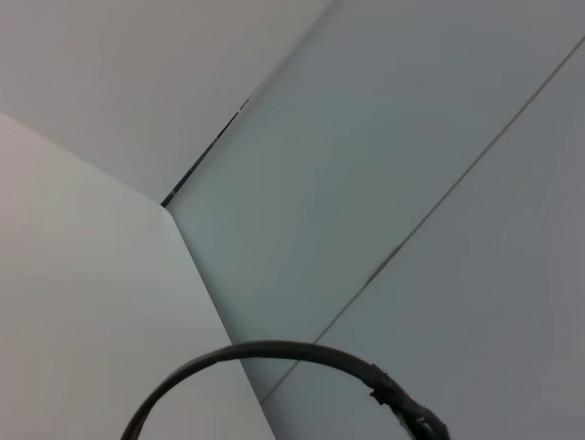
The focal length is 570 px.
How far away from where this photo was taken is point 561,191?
0.448 metres

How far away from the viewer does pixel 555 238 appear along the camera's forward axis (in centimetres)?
43.3

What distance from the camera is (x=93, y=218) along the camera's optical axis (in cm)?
62.8

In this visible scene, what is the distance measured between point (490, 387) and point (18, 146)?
1.779 feet

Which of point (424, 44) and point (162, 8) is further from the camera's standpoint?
point (162, 8)

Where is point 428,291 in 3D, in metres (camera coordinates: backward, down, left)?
(-0.488, 0.061, -0.116)

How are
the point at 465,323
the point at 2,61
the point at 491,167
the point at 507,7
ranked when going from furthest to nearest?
1. the point at 2,61
2. the point at 507,7
3. the point at 491,167
4. the point at 465,323

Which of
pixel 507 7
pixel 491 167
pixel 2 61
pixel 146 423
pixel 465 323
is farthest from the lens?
pixel 2 61

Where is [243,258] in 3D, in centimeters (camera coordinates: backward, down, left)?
(-68.1, 4.6, 5.9)

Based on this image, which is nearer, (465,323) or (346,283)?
(465,323)

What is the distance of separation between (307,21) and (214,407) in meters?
0.544

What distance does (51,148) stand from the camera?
2.361ft

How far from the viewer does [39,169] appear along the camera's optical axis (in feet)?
2.071

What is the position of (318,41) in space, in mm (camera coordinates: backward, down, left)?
(-784, -244, -35)

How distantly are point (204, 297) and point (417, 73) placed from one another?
1.138 feet

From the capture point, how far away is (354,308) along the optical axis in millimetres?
534

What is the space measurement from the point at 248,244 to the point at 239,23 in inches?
11.81

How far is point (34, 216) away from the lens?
534 mm

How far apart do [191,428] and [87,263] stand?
0.188 meters

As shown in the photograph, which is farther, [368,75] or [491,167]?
[368,75]

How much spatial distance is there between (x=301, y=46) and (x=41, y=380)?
58.8cm

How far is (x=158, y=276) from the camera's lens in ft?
2.037

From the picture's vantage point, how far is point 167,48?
744 millimetres
